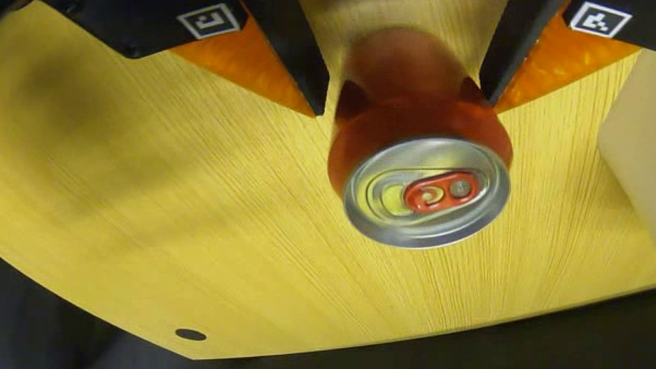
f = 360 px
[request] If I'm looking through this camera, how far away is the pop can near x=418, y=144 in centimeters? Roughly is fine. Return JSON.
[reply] {"answer_cm": 9}
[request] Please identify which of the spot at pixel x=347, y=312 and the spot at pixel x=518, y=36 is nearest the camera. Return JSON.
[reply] {"answer": "spot at pixel x=518, y=36"}
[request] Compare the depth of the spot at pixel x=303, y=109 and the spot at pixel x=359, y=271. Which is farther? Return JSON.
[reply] {"answer": "spot at pixel x=359, y=271"}
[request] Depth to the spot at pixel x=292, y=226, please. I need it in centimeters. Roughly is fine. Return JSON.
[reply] {"answer_cm": 27}
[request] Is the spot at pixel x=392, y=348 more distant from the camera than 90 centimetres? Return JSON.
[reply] {"answer": false}
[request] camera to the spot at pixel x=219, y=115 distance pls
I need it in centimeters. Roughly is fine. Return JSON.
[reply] {"answer_cm": 20}
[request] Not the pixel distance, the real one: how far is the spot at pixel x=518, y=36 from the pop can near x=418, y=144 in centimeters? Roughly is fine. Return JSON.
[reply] {"answer_cm": 6}
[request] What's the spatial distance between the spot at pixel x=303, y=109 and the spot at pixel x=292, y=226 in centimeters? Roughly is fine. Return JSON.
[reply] {"answer_cm": 15}
